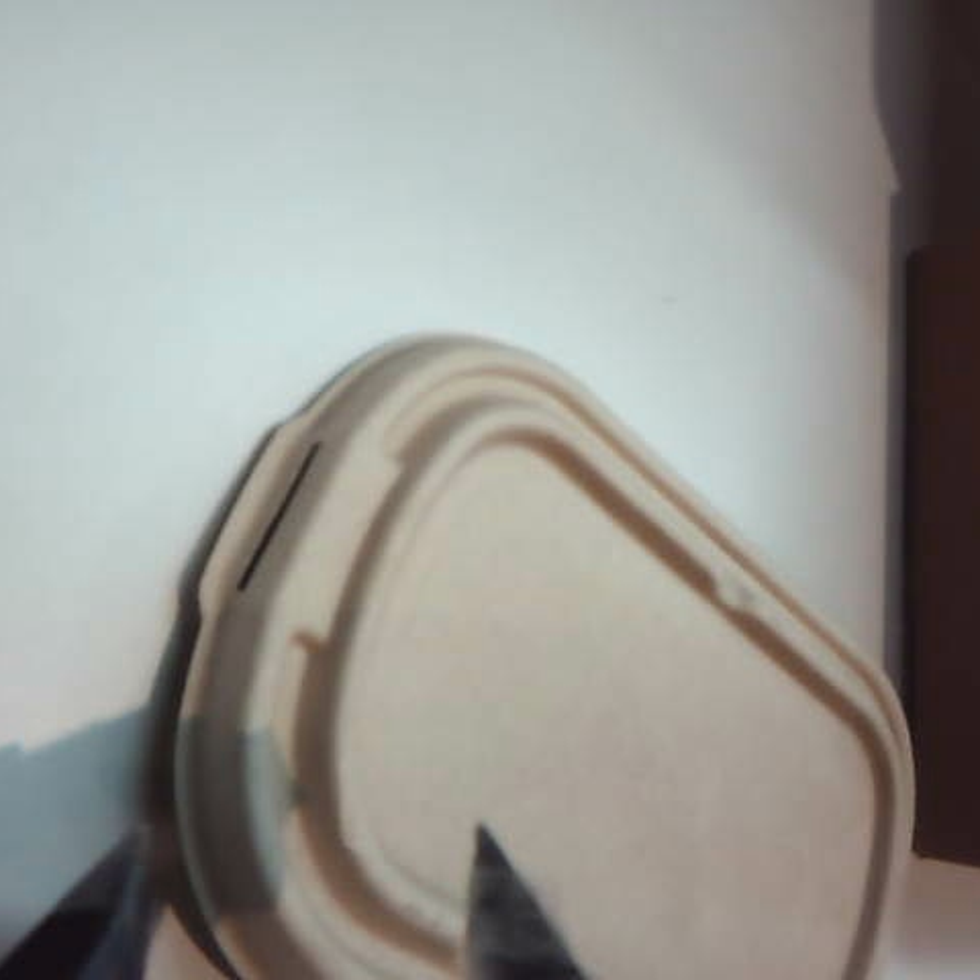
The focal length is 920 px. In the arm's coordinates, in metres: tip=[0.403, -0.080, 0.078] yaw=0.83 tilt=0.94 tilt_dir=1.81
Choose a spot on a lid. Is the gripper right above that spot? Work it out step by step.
Lid: pixel (546, 695)
Going straight down, the gripper lands at: (154, 823)
Gap right in the picture ≈ 0.068 m
Gap up in the picture ≈ 0.019 m
Picture right, in the arm's axes = (cos(yaw), sin(yaw)) = (cos(0.83), sin(0.83)) = (0.675, 0.738)
Picture up, in the arm's axes = (-sin(yaw), cos(yaw)) = (-0.738, 0.675)
Move = gap right · picture right + gap up · picture up = 0.068 · (0.675, 0.738) + 0.019 · (-0.738, 0.675) = (0.032, 0.063) m
Goal = tip + move = (0.403, -0.080) + (0.032, 0.063) = (0.435, -0.017) m
Distance to move = √(0.032² + 0.063²) = 0.071 m
Lined up (within 0.02 m)? 0.071 ≥ 0.02, so no
